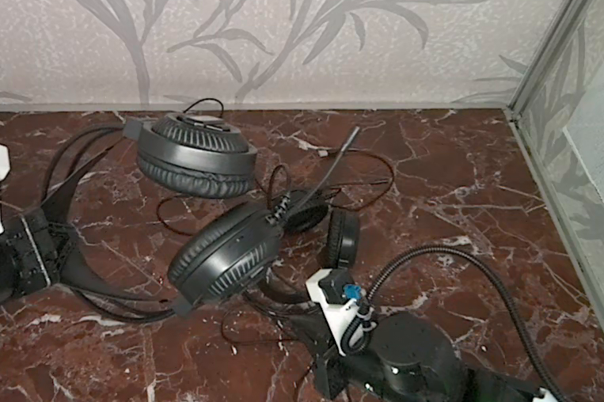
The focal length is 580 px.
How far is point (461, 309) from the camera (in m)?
0.960
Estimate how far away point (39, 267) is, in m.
0.469
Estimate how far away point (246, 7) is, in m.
1.099
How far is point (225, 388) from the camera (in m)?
0.871
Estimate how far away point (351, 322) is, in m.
0.640
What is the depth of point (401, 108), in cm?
124.9
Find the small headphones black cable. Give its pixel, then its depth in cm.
(323, 153), 116.0 cm
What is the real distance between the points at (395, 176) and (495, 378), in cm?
57.6
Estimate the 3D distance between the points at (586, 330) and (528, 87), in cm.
51.5
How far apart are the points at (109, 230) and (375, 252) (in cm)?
47.3
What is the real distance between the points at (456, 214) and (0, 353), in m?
0.818
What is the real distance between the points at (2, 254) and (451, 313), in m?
0.749
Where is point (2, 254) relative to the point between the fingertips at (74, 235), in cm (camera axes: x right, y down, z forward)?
-3.1, 0.1, -10.7
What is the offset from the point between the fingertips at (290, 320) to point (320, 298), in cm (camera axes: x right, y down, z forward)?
2.1, -5.2, -10.1
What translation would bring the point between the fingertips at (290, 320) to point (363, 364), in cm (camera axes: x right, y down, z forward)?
6.8, 1.9, -11.0
